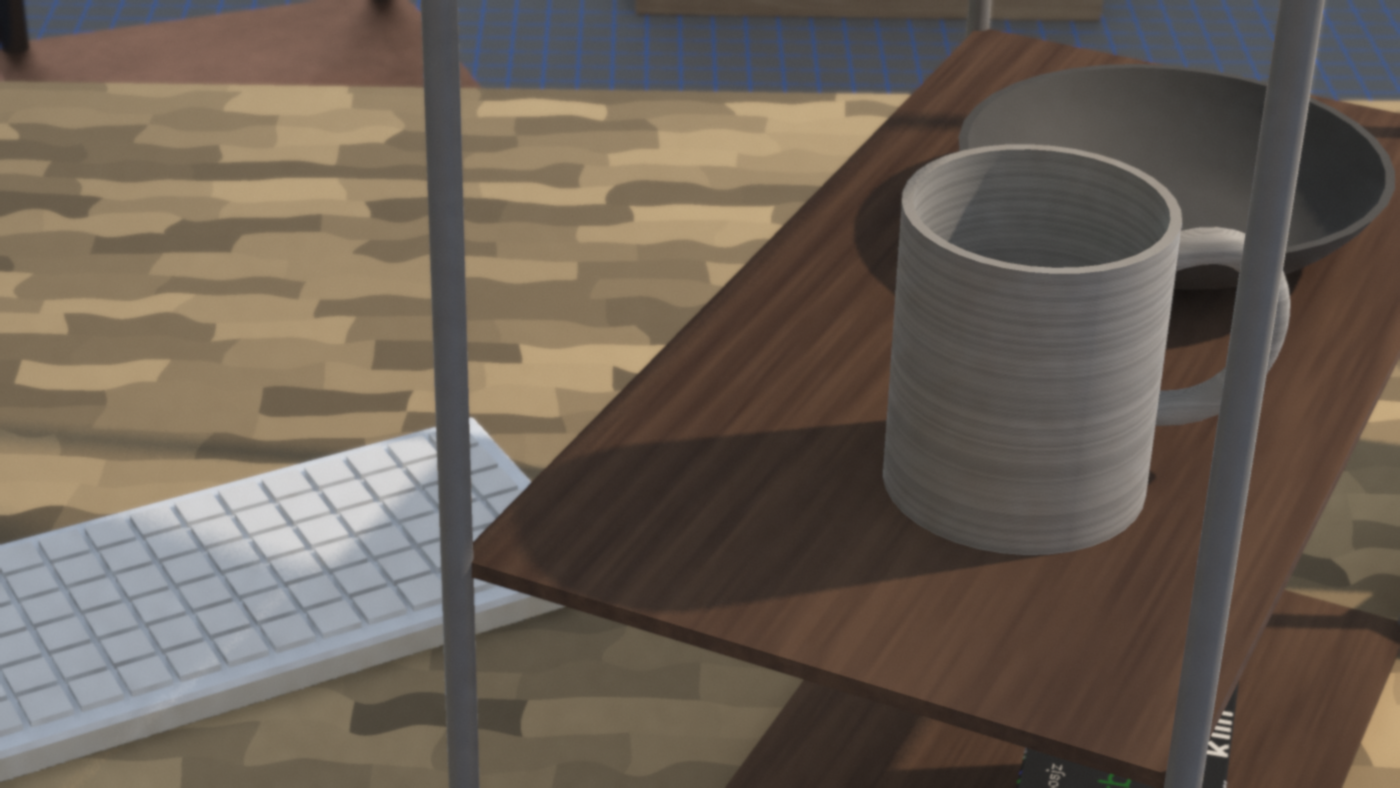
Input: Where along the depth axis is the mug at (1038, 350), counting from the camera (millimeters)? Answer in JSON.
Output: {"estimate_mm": 678}
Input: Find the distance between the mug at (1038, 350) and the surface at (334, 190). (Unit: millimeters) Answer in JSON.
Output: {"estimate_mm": 742}
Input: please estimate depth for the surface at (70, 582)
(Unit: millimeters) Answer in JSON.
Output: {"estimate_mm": 1036}
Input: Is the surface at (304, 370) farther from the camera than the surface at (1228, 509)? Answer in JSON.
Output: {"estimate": true}
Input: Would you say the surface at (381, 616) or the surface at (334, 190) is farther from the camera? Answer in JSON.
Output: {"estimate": "surface at (334, 190)"}
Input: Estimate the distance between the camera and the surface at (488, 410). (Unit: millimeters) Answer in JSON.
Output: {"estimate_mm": 1183}
